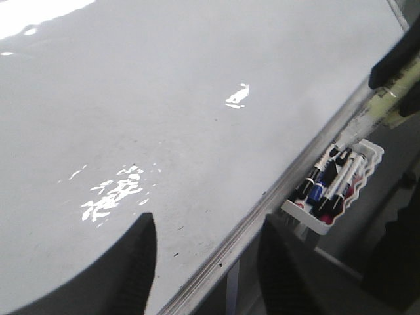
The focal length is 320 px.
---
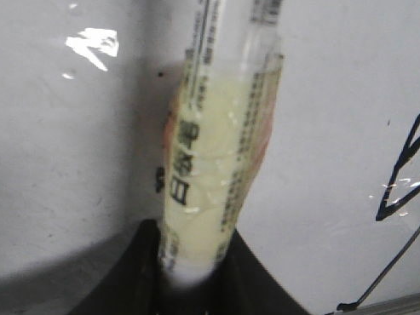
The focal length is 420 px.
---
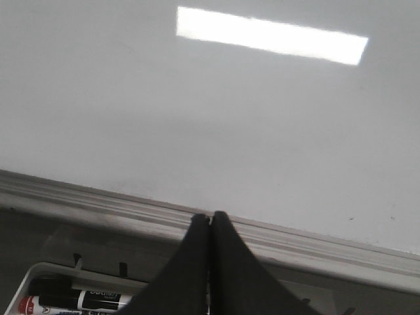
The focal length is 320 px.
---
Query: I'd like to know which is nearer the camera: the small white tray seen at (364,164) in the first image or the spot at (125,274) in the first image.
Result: spot at (125,274) in the first image
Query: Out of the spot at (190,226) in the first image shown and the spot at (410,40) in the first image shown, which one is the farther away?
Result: spot at (190,226) in the first image shown
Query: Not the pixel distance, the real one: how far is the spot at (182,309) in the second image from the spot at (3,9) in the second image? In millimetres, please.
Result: 74
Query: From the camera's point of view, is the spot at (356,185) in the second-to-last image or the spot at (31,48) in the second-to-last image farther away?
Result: spot at (356,185) in the second-to-last image
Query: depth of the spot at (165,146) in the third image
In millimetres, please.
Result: 188
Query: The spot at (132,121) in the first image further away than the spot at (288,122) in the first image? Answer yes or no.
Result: no
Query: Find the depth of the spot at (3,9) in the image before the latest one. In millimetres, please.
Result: 80
